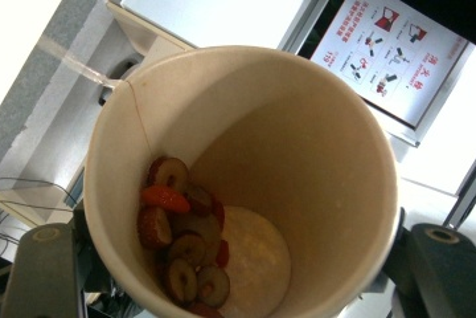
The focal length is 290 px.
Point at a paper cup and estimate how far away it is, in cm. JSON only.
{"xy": [234, 109], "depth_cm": 12.1}
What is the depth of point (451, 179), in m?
1.454
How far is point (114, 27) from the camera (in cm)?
164.7
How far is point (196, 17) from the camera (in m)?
1.448
